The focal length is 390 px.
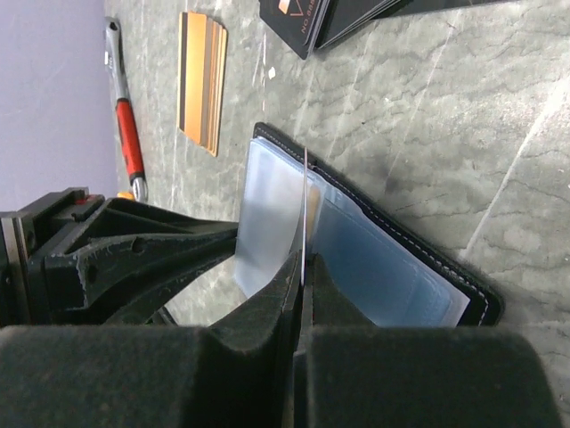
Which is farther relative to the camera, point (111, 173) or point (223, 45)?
point (111, 173)

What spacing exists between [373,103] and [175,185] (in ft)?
0.905

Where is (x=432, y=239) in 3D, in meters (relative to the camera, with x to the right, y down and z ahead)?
(0.051, 0.009, 0.128)

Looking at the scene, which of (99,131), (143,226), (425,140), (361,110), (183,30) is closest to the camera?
(425,140)

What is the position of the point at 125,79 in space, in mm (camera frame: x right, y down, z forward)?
(-206, -174, 521)

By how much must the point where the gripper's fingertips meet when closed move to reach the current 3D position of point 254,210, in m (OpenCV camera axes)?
(-0.025, -0.020, 0.072)

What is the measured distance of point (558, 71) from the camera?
90 millimetres

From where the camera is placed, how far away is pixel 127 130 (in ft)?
1.621

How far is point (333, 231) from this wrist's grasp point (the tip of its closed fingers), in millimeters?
25

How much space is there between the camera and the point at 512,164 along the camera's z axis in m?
0.102

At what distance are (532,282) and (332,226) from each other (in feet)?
0.273

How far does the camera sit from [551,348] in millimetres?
98

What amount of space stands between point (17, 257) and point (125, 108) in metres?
0.393

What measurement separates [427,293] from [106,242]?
0.430 feet

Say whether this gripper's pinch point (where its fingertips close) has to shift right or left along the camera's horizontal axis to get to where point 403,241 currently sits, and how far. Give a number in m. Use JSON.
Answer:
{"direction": "right", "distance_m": 0.034}

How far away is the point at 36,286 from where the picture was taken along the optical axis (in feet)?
0.490

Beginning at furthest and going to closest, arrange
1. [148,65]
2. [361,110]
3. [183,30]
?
[148,65], [183,30], [361,110]

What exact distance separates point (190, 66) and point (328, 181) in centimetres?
17.3

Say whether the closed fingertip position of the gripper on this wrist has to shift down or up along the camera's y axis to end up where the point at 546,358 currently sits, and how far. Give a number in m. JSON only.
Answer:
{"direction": "down", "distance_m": 0.022}

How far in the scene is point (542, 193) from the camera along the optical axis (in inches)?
3.78

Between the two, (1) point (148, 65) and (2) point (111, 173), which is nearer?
(1) point (148, 65)

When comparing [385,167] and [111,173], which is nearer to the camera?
[385,167]

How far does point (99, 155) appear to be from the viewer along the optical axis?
673 millimetres

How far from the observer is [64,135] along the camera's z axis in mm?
641

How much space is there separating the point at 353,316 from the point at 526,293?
0.055 meters

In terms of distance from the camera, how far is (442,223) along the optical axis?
124mm

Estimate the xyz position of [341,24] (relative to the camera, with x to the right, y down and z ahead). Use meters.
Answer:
(0.023, -0.075, 0.152)
